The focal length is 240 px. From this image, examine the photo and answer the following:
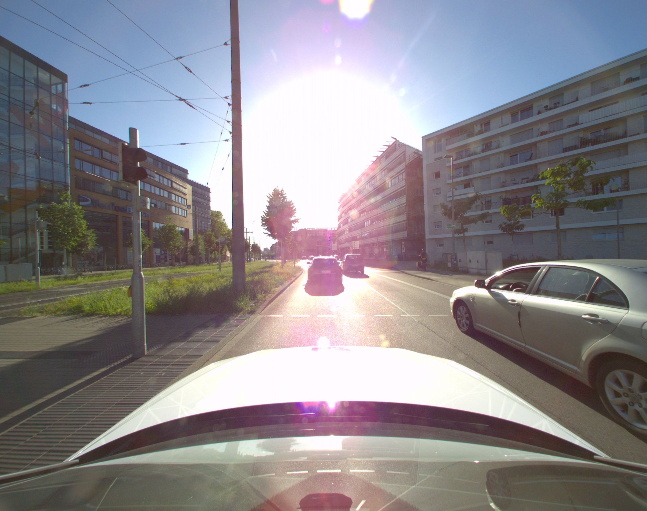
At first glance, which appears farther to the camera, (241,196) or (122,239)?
(122,239)

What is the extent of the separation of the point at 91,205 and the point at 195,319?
53405mm

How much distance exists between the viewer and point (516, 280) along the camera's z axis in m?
3.58

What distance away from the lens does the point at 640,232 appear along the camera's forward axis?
2548cm

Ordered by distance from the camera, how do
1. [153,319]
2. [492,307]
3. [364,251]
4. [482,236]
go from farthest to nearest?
[364,251] > [482,236] > [153,319] > [492,307]

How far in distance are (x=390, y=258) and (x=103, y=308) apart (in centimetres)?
4997

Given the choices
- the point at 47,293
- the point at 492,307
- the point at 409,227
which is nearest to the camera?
the point at 492,307

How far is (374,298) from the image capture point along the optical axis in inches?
338

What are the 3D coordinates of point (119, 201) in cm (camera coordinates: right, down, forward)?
(-4062, -1008, 4727)

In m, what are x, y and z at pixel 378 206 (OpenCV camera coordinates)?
(12.14, -11.29, 58.72)

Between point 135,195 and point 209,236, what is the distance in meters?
40.7

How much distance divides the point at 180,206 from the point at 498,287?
77.4m

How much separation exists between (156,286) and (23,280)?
11.3 meters

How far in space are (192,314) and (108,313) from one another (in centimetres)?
225

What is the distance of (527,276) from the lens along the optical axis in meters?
3.39

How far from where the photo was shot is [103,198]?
44.2m

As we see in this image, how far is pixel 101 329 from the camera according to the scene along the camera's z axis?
5.25m

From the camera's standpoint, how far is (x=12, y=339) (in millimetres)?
4677

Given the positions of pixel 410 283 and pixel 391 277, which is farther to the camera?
pixel 391 277

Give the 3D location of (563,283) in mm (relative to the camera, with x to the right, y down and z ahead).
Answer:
(2710, 334, 2784)

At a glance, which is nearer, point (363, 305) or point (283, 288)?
point (363, 305)

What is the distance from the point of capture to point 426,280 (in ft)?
46.9

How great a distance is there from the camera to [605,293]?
2.43 m
